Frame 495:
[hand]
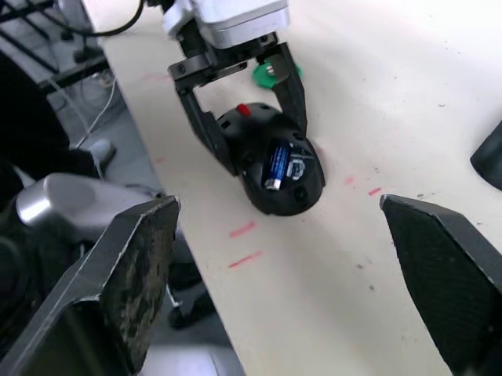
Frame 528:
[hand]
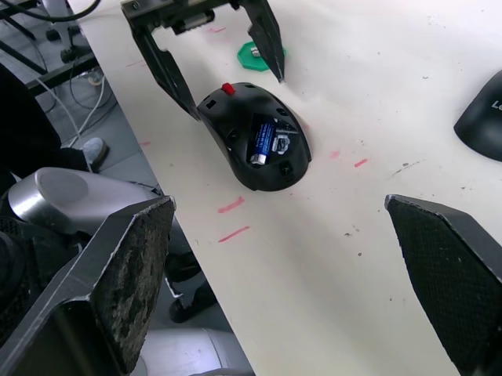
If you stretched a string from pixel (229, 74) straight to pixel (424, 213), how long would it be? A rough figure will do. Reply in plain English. Between pixel (229, 74) and pixel (424, 213), the distance is 10 inches.
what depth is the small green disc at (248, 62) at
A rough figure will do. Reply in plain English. The small green disc at (248, 62) lies at roughly 11 inches from the camera.
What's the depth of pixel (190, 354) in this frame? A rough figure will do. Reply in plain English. Pixel (190, 354) lies at roughly 13 inches from the camera.
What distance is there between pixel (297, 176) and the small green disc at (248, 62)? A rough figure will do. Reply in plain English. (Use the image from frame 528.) Measured in 3D, the distance from pixel (297, 176) to the small green disc at (248, 62) is 6 inches.
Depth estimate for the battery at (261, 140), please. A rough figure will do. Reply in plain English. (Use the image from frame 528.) The battery at (261, 140) sits 8 inches from the camera.
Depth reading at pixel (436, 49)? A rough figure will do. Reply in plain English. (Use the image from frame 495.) Pixel (436, 49) has a depth from the camera of 12 inches.
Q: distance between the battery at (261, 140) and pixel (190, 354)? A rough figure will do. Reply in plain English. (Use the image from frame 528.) From the battery at (261, 140) to pixel (190, 354) it is 10 inches.
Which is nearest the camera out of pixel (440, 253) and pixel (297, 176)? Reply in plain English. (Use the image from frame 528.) Measured from the camera, the closer of pixel (440, 253) and pixel (297, 176) is pixel (440, 253).
